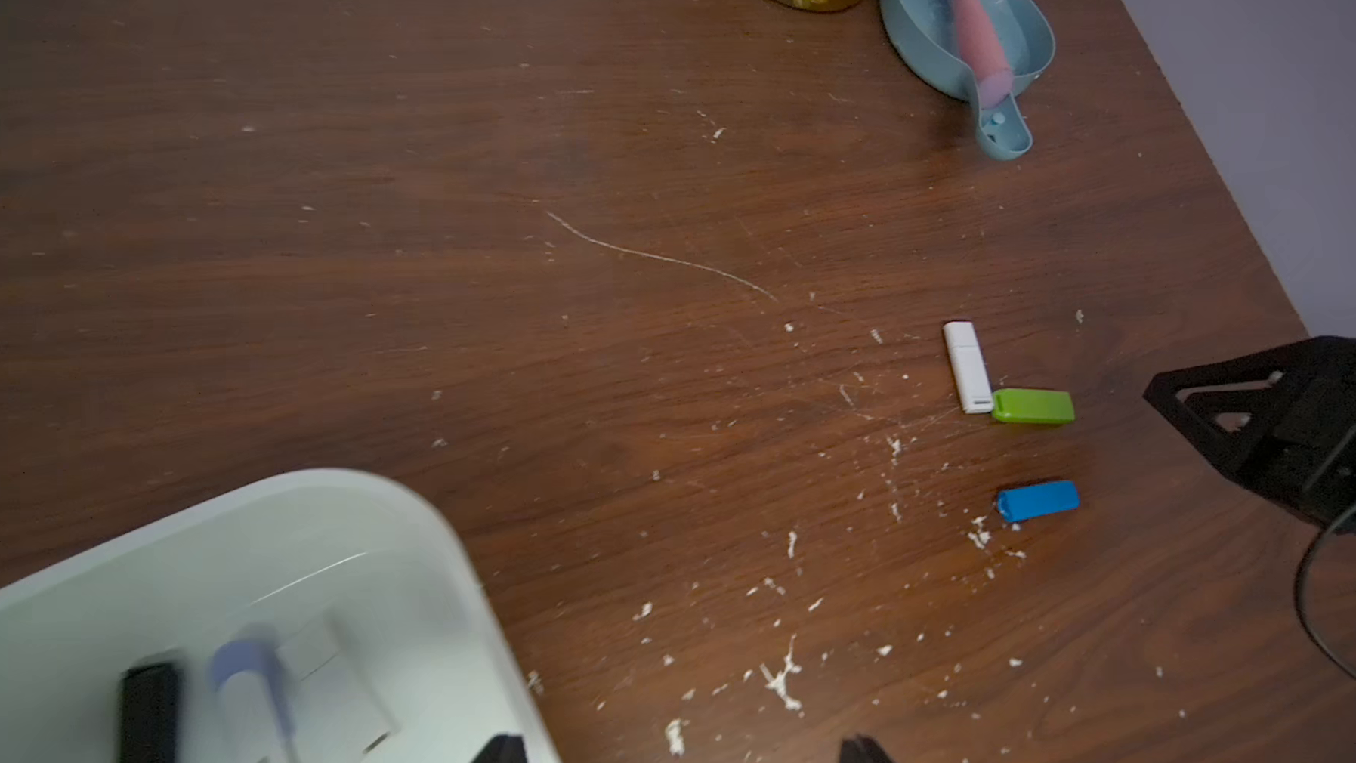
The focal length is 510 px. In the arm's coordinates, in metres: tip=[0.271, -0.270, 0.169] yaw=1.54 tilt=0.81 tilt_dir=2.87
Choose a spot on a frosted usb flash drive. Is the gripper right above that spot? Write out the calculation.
Frosted usb flash drive: pixel (974, 390)
Where the gripper would land: (606, 669)
Gap right in the picture ≈ 0.222 m
Gap up in the picture ≈ 0.150 m
Picture right, in the arm's axes = (cos(yaw), sin(yaw)) = (cos(1.54), sin(1.54)) = (0.031, 1.000)
Picture up, in the arm's axes = (-sin(yaw), cos(yaw)) = (-1.000, 0.031)
Move = gap right * picture right + gap up * picture up = 0.222 * (0.031, 1.000) + 0.150 * (-1.000, 0.031) = (-0.143, 0.227) m
New position = tip + move = (0.271, -0.270) + (-0.143, 0.227) = (0.128, -0.043) m
Length of the move = sqrt((-0.143)^2 + 0.227^2) = 0.268 m
Lined up (within 0.02 m)? 0.268 >= 0.02, so no
